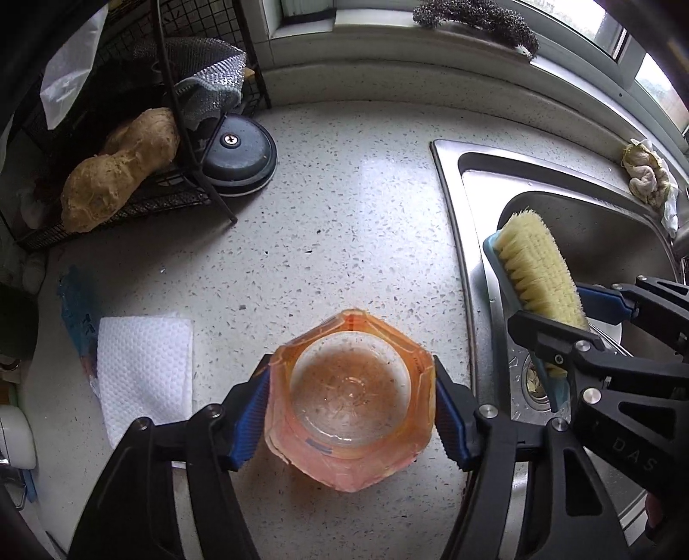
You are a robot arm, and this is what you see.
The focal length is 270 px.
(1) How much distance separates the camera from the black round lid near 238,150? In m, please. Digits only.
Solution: 0.151
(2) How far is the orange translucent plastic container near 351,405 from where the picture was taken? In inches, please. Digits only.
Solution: 3.8
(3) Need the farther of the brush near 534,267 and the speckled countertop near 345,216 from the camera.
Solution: speckled countertop
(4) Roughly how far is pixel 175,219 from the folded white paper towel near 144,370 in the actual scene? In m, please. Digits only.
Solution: 0.118
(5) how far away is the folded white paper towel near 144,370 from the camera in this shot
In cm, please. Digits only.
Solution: 11.3
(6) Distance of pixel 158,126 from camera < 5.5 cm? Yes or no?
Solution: no
